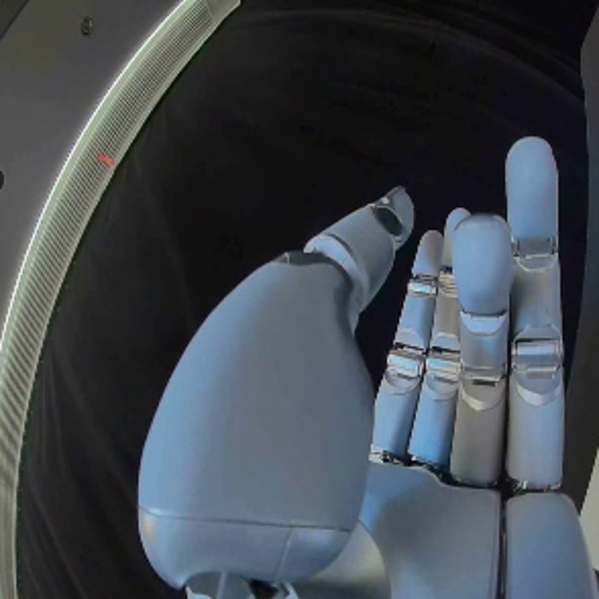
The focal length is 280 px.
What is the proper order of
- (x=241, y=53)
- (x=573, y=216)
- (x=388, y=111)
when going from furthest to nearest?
(x=241, y=53) > (x=388, y=111) > (x=573, y=216)

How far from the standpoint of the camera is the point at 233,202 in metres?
0.741

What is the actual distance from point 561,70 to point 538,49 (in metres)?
0.097

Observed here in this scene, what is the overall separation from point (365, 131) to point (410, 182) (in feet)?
0.570

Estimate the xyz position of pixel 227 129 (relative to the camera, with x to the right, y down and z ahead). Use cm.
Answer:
(-24.7, -43.6, 83.5)

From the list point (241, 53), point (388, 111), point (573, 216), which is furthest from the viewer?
point (241, 53)

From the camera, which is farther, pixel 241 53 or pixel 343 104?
pixel 241 53

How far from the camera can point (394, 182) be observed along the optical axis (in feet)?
1.924

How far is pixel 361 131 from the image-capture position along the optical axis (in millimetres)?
648

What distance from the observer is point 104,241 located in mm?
956

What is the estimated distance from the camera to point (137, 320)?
78.5 cm

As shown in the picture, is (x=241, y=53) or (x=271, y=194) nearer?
(x=271, y=194)

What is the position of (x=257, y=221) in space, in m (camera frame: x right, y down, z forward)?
(-0.108, -0.157, 0.694)

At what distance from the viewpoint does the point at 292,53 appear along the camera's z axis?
83.1 centimetres

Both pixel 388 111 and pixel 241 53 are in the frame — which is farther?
pixel 241 53

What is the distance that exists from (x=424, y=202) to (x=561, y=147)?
0.405 m

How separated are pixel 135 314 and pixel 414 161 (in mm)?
852

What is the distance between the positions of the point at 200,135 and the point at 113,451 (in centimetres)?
85.8

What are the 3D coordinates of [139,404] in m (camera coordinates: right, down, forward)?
(-0.465, 0.233, 0.719)

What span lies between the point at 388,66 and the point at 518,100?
1.254 feet

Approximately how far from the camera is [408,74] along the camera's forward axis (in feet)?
2.119

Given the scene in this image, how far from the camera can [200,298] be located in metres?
0.706

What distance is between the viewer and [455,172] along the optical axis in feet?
1.747
